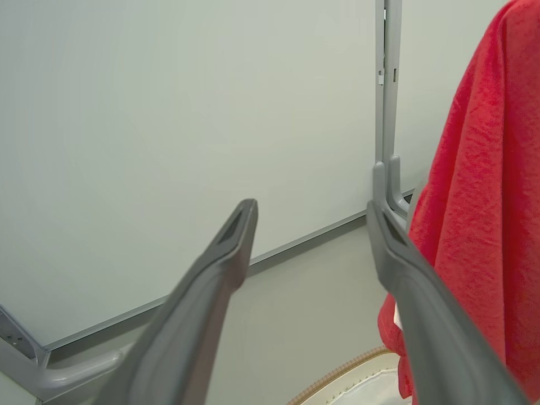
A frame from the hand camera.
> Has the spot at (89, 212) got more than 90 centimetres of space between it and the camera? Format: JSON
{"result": false}
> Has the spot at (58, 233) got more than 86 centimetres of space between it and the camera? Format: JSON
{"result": false}
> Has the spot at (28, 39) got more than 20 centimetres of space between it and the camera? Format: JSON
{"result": true}
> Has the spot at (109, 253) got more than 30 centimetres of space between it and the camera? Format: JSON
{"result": true}
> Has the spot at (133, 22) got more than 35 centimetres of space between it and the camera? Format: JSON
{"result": true}
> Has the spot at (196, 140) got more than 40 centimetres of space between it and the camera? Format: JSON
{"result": true}
